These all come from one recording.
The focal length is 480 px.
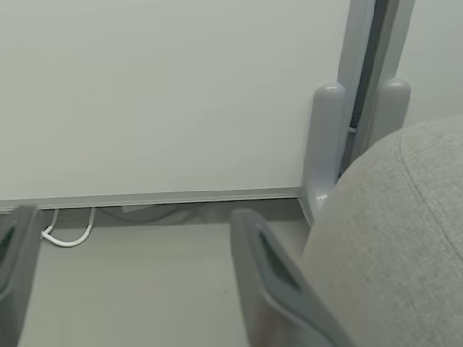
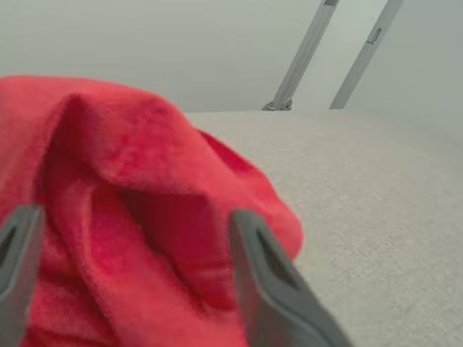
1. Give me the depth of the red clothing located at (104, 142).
roughly 0.112 m
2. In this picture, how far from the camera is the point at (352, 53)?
roughly 1.090 m
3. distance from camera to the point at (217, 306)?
roughly 0.135 m
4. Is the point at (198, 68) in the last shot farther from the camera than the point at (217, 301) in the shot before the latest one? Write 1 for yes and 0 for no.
1
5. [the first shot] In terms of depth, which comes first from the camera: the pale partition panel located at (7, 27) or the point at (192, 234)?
the pale partition panel located at (7, 27)
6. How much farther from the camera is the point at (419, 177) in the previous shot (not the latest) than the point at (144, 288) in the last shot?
0.196 m
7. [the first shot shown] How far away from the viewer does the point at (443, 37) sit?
roughly 0.631 m
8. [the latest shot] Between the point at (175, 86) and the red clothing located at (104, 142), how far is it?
roughly 0.857 m
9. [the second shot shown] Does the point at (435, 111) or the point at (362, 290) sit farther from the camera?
the point at (435, 111)
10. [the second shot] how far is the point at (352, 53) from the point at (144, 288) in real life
roughly 1.047 m
